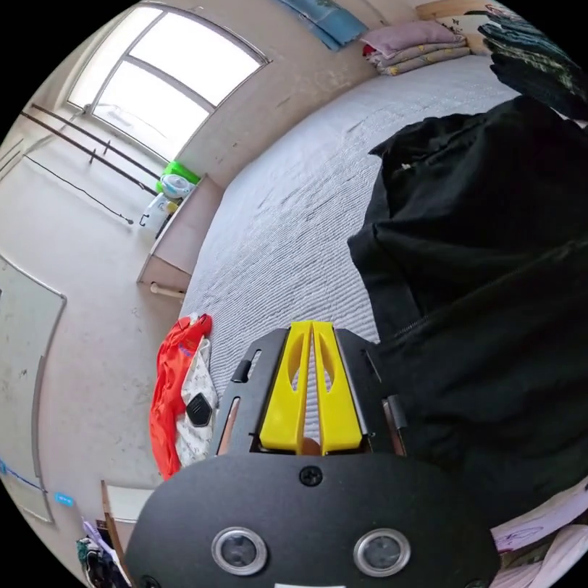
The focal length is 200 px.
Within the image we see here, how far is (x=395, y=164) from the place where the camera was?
0.305 m

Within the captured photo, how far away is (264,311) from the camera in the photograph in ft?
1.371

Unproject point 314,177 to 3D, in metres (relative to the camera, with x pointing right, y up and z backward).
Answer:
(0.057, 0.372, -0.592)

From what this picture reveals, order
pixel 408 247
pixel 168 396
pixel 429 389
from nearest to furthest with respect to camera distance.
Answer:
pixel 429 389, pixel 408 247, pixel 168 396

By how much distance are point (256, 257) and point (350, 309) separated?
0.380 meters

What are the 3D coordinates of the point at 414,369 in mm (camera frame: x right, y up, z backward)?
(116, -72, -166)

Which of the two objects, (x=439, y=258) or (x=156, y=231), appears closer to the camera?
(x=439, y=258)

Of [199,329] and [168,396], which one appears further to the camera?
[199,329]

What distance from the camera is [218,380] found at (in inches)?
16.82

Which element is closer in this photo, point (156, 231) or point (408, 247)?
point (408, 247)

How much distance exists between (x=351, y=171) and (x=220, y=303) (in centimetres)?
53.0

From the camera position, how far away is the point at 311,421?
0.225 m

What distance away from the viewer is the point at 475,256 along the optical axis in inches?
5.53

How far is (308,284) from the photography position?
367mm

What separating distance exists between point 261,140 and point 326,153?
4.456 feet

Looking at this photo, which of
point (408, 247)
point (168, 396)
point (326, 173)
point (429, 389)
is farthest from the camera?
point (326, 173)

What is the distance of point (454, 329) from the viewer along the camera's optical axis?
0.484ft

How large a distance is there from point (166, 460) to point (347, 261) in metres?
0.650

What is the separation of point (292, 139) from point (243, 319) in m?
1.295

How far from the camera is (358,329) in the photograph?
247 millimetres

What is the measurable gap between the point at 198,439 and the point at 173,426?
11.3cm

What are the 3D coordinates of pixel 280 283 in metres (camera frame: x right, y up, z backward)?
(-0.028, 0.022, -0.425)

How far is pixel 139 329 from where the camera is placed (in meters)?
1.162
